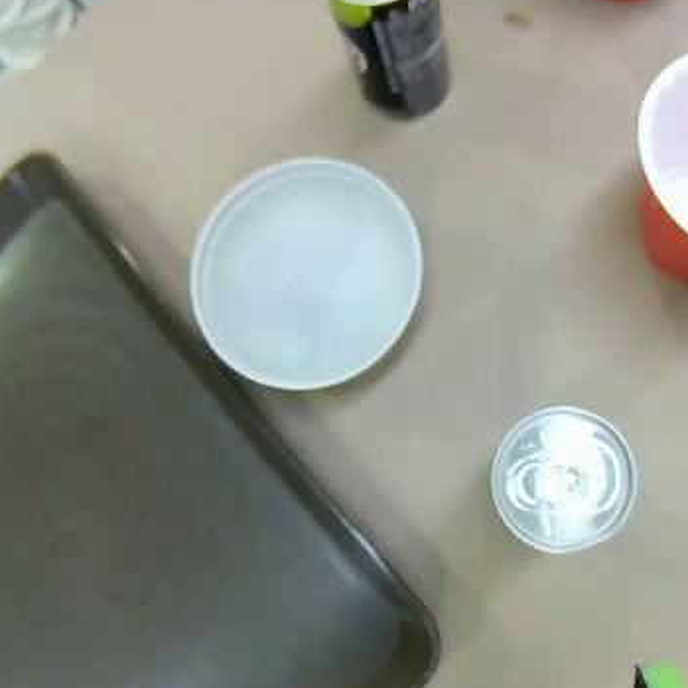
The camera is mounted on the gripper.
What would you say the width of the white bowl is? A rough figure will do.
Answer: 12 centimeters
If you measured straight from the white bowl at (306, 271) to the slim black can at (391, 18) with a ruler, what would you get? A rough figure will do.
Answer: Around 13 centimeters.
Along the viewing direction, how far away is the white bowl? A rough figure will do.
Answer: Roughly 35 centimeters from the viewpoint.
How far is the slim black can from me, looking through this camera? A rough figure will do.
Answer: Around 29 centimeters.
